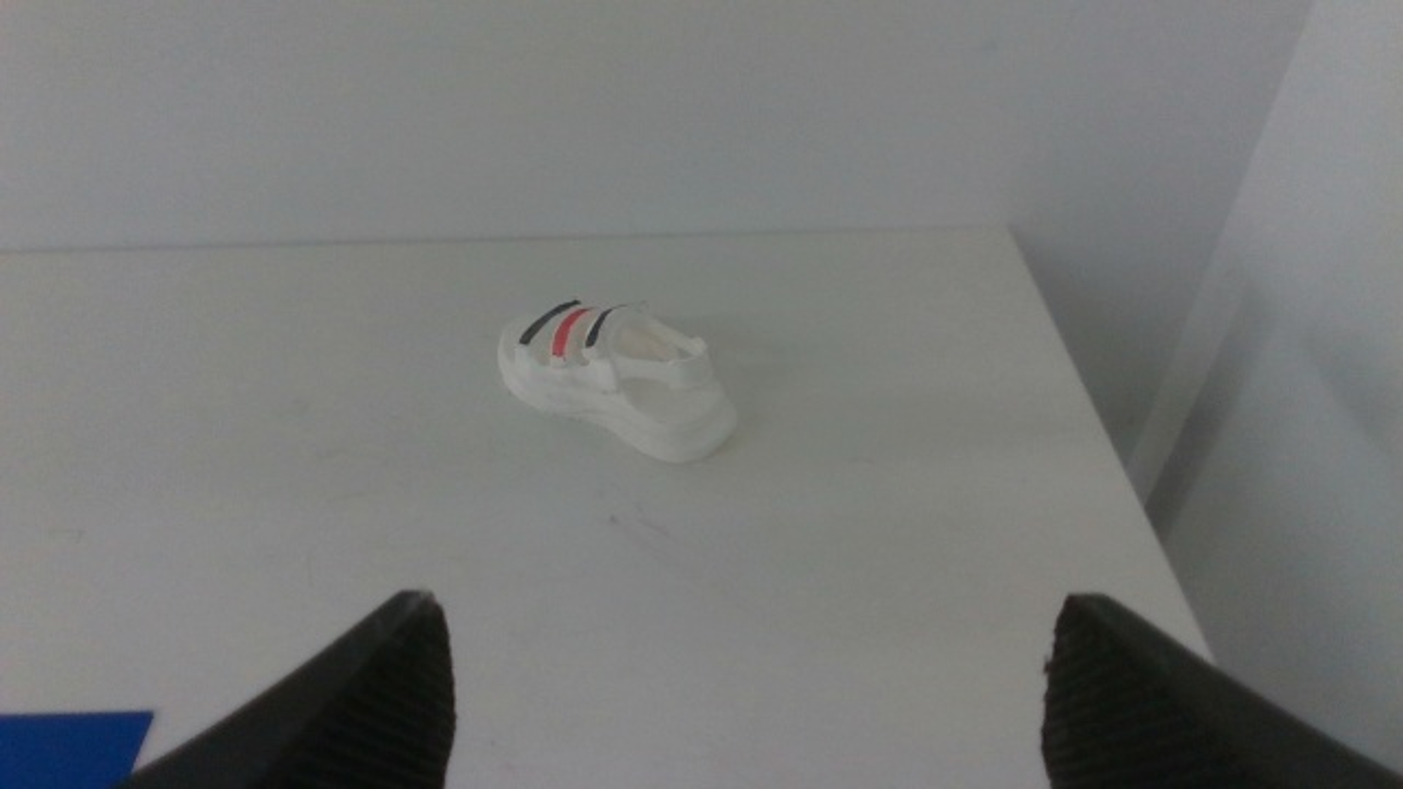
need distance the shoe at [619, 378] to the dark-blue mat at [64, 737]
Answer in m. A rough figure will do. Answer in a sentence. It comes to 0.25 meters.
Before I do anything, I need to know how wide the shoe is. Answer in m. A rough figure will do. Tell me briefly. Maybe 0.06 meters.
Which has the larger depth value, the shoe or the dark-blue mat? Answer in a sentence. That's the shoe.
